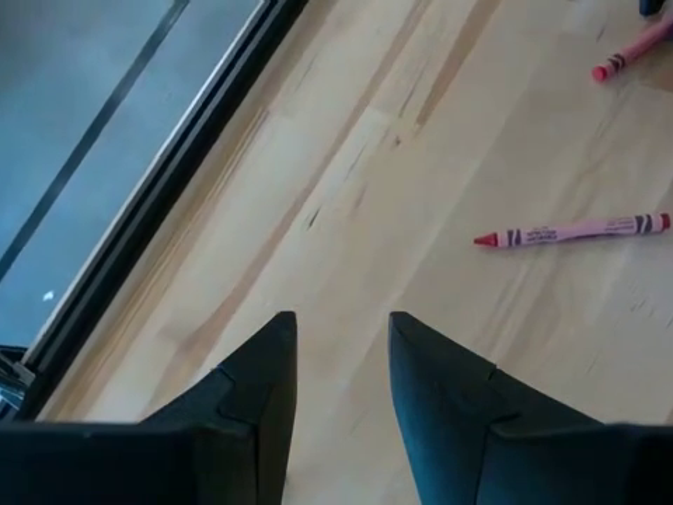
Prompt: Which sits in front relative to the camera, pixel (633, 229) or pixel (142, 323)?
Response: Pixel (633, 229).

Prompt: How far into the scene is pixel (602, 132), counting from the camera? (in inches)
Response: Roughly 10.4 inches.

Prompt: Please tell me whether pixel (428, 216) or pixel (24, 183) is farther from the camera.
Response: Pixel (24, 183).

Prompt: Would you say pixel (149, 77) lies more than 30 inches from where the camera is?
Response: Yes.

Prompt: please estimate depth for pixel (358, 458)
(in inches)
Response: Roughly 9.7 inches.

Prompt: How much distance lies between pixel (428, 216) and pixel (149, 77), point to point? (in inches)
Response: Roughly 67.4 inches.

